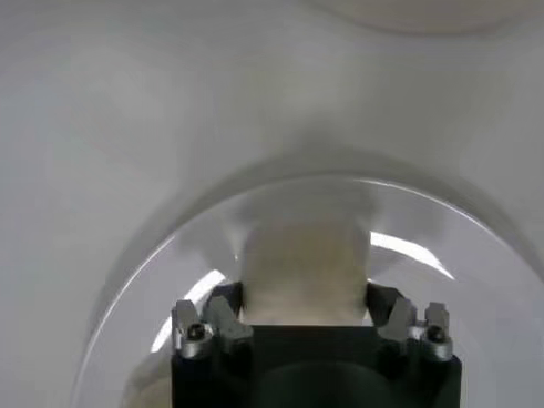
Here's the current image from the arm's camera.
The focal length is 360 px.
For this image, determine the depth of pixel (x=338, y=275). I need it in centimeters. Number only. 22.1
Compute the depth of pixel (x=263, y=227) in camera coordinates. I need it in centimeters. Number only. 22.4
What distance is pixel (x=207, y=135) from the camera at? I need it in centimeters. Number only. 24.6
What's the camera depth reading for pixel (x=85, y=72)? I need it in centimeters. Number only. 24.9
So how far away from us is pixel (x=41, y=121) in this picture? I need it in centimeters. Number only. 24.9
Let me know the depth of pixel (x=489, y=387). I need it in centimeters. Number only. 23.2
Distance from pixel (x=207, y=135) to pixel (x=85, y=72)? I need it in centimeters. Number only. 9.3
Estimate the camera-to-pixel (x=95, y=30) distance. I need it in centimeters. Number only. 25.1
